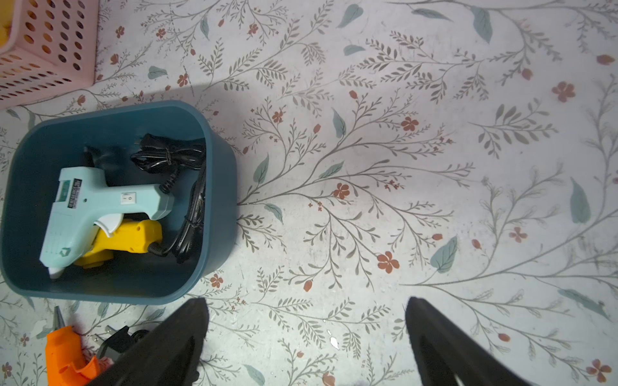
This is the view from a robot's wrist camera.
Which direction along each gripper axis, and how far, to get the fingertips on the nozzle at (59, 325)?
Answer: The nozzle at (59, 325) is 31.7 centimetres to the left, 18.0 centimetres down and 10.9 centimetres forward.
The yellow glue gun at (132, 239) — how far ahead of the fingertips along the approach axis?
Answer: That'd be 11.8 centimetres.
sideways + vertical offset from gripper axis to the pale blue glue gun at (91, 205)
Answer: To line the gripper up with the pale blue glue gun at (91, 205) in its own frame, it should move 22.2 centimetres to the left and 2.5 centimetres down.
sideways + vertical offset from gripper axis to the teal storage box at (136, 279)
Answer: In gripper coordinates, pointing the fingers straight at the teal storage box at (136, 279) calls for a shift of 17.7 centimetres to the left and 8.9 centimetres down.
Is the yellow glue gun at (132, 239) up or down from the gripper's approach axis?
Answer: To aim directly at the yellow glue gun at (132, 239), the end effector must shift, in its own frame, down.
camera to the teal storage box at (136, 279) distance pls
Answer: Its depth is about 22.3 centimetres.
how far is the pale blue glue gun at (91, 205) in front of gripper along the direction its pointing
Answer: Approx. 12.5 centimetres.
